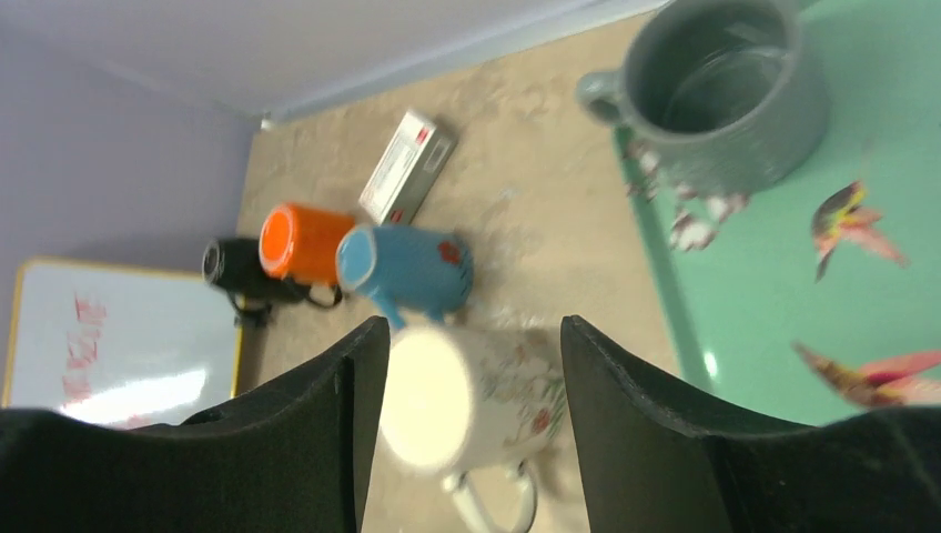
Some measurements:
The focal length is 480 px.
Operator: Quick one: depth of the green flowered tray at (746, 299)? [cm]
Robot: About 29.8 cm
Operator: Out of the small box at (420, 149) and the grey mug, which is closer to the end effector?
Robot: The grey mug
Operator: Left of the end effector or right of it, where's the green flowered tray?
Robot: Right
